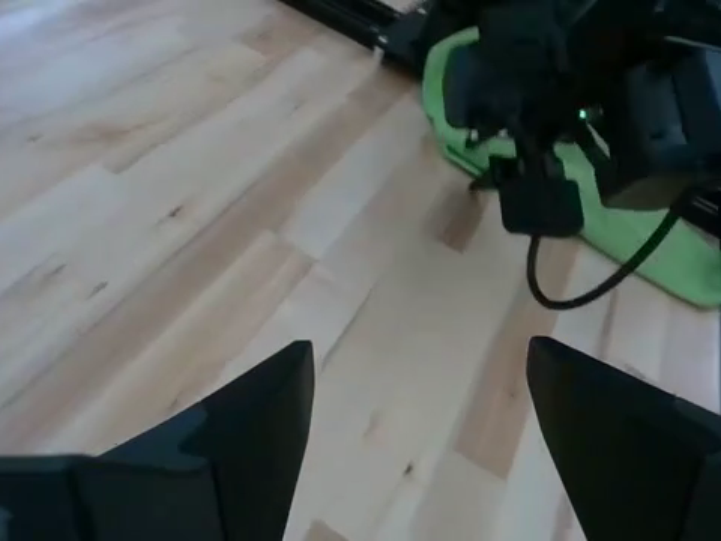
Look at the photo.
(1) What depth does the camera see pixel x=705, y=123 at (cm)?
Solution: Pixel x=705, y=123 has a depth from the camera of 22.4 centimetres.
(2) Checking: how far is pixel x=126, y=126 from my camera right now (cm)?
Solution: From the viewpoint of this photo, pixel x=126, y=126 is 38.9 centimetres away.
(3) Which one's further back, pixel x=254, y=44 or pixel x=51, y=173?
Solution: Of pixel x=254, y=44 and pixel x=51, y=173, the one farther from the camera is pixel x=254, y=44.
(4) Pixel x=329, y=140 or pixel x=143, y=365, farther from camera?
Solution: Of pixel x=329, y=140 and pixel x=143, y=365, the more remote from the camera is pixel x=329, y=140.
(5) Please estimate how far pixel x=705, y=123 lies from pixel x=289, y=60. (Unit: cm)
Solution: From pixel x=705, y=123 to pixel x=289, y=60 it is 39.5 centimetres.
(6) Give me the range from the camera to pixel x=289, y=60. (Unit: cm)
Solution: As far as I can tell, pixel x=289, y=60 is 50.4 centimetres from the camera.
(7) Not the pixel distance, the real one: how far is pixel x=51, y=173 from pixel x=329, y=140 (cm)?
Solution: The Euclidean distance from pixel x=51, y=173 to pixel x=329, y=140 measures 21.9 centimetres.
